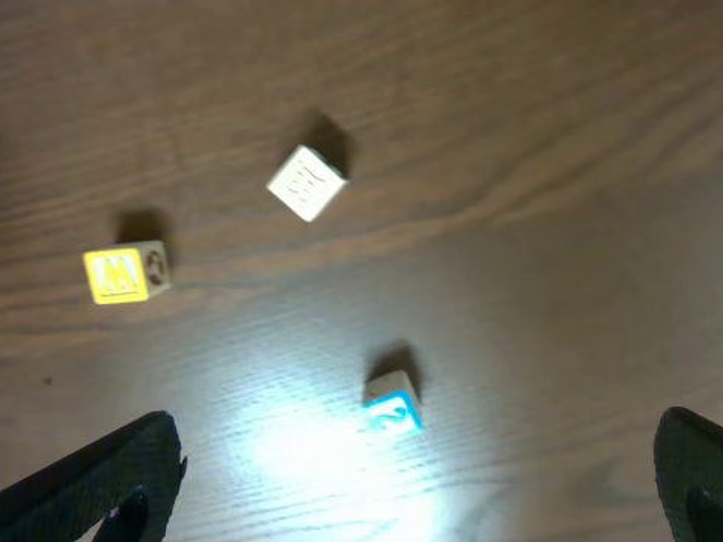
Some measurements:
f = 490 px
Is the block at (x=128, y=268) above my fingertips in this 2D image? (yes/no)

Yes

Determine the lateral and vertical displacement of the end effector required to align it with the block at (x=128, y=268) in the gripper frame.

Left 15.9 cm; down 4.2 cm

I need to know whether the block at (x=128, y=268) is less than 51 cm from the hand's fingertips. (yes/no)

Yes

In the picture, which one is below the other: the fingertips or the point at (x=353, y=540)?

The point at (x=353, y=540)

